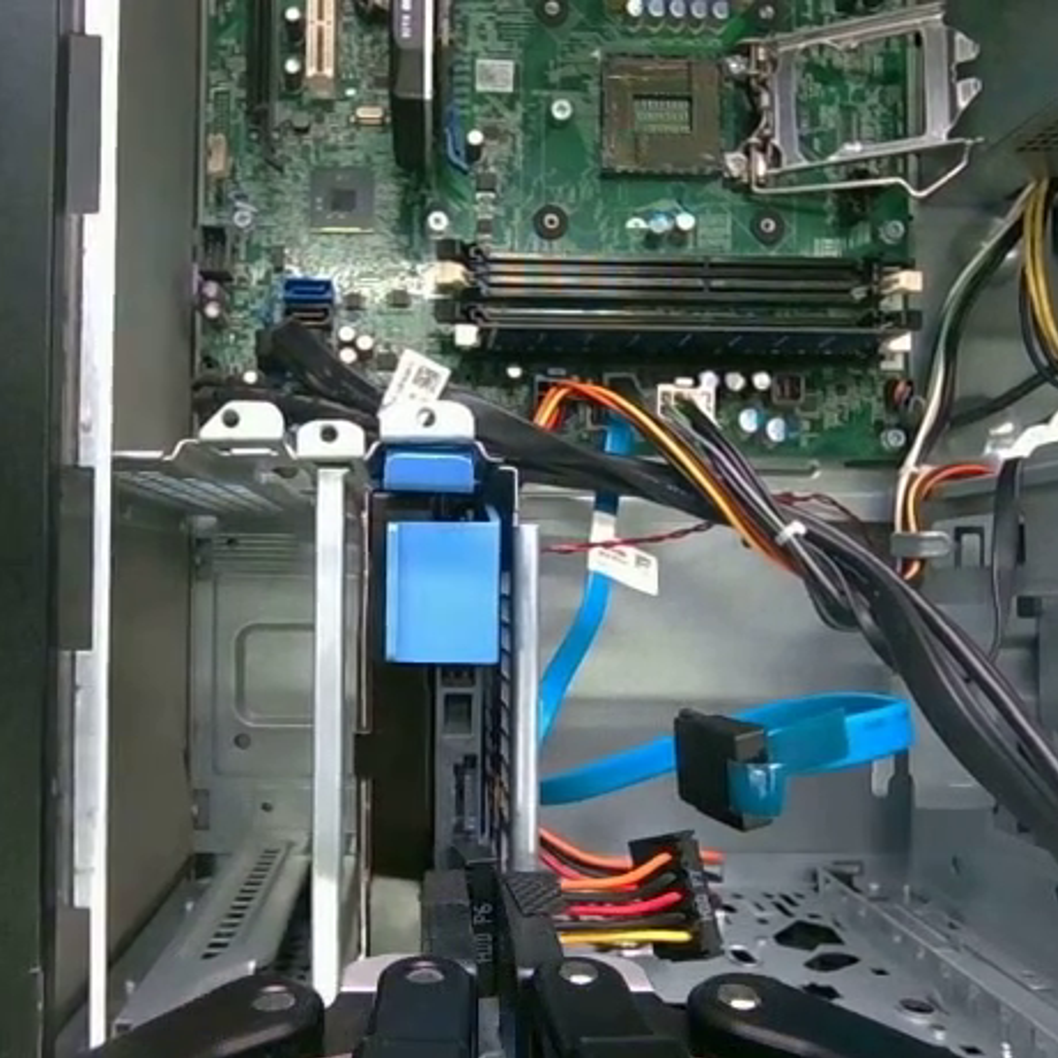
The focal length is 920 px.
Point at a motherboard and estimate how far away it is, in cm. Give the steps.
Position in the image: (486, 185)
Edges: (203, 232), (909, 232)
Size in pixels = 909 − 203 = 706 px
Real size ≈ 24.0 cm
Depth = focal length × real size / size in pixels = 920 × 24.0 / 706 = 31.3 cm
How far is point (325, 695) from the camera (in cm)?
17.1
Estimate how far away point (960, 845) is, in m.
0.289
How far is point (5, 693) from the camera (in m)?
0.151
